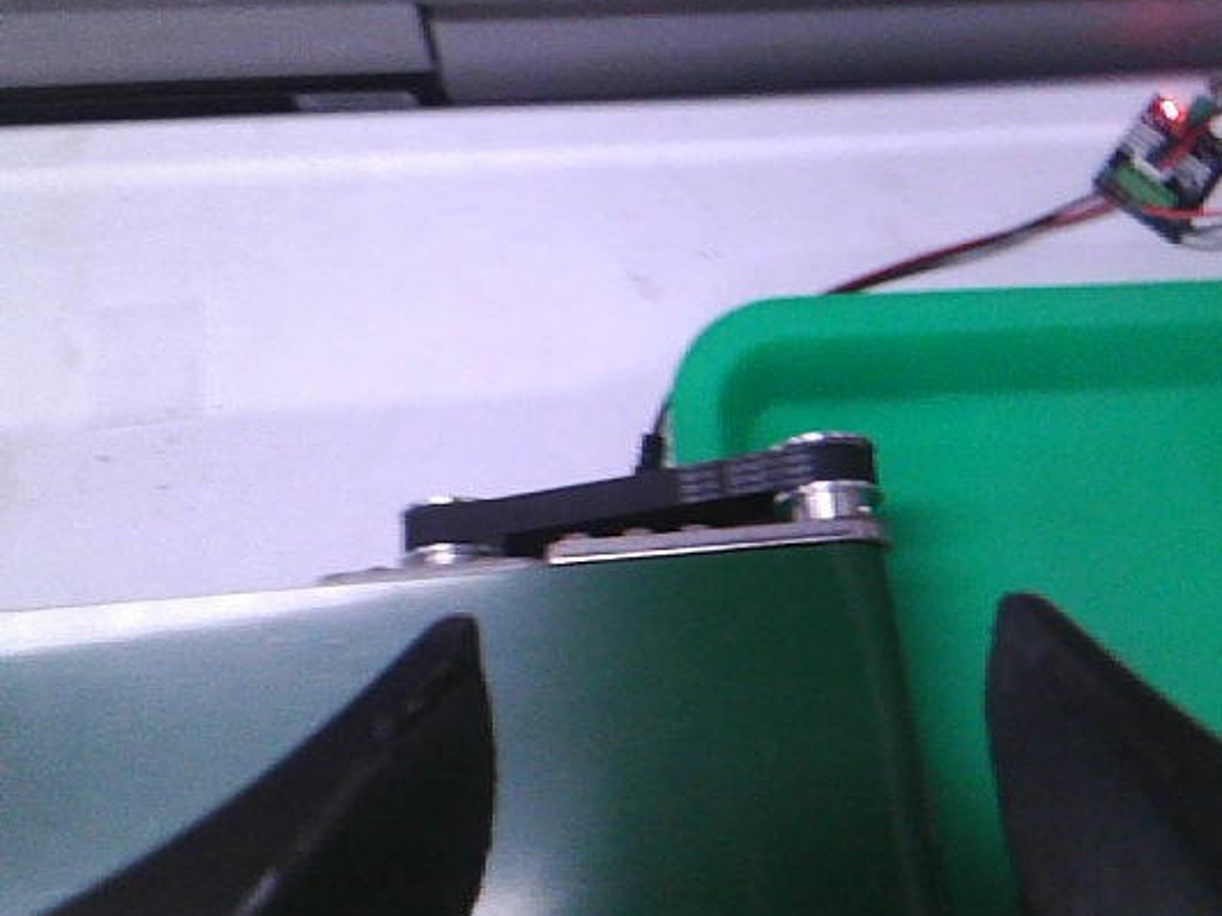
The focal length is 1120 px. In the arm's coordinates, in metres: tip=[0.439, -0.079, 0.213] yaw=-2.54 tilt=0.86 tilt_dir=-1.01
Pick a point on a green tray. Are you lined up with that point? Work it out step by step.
Green tray: at (1200, 548)
Spot straight below the gripper: (726, 846)
Gap right in the picture ≈ 0.147 m
Gap up in the picture ≈ 0.088 m
Picture right, in the arm's axes = (cos(yaw), sin(yaw)) = (cos(-2.54), sin(-2.54)) = (-0.824, -0.566)
Picture up, in the arm's axes = (-sin(yaw), cos(yaw)) = (0.566, -0.824)
Move = gap right × picture right + gap up × picture up = 0.147 × (-0.824, -0.566) + 0.088 × (0.566, -0.824) = (-0.071, -0.156) m
New position = tip + move = (0.439, -0.079) + (-0.071, -0.156) = (0.368, -0.235) m
Distance to move = √((-0.071)² + (-0.156)²) = 0.171 m
Lined up (within 0.02 m)? 0.171 ≥ 0.02, so no
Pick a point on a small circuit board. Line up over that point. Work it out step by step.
Small circuit board: at (1170, 155)
Spot straight below the gripper: (726, 846)
Gap right in the picture ≈ 0.162 m
Gap up in the picture ≈ 0.229 m
Picture right, in the arm's axes = (cos(yaw), sin(yaw)) = (cos(-2.54), sin(-2.54)) = (-0.824, -0.566)
Picture up, in the arm's axes = (-sin(yaw), cos(yaw)) = (0.566, -0.824)
Move = gap right × picture right + gap up × picture up = 0.162 × (-0.824, -0.566) + 0.229 × (0.566, -0.824) = (-0.004, -0.280) m
New position = tip + move = (0.439, -0.079) + (-0.004, -0.280) = (0.435, -0.359) m
Distance to move = √((-0.004)² + (-0.280)²) = 0.280 m
Lined up to begin with (within 0.02 m)? 0.280 ≥ 0.02, so no
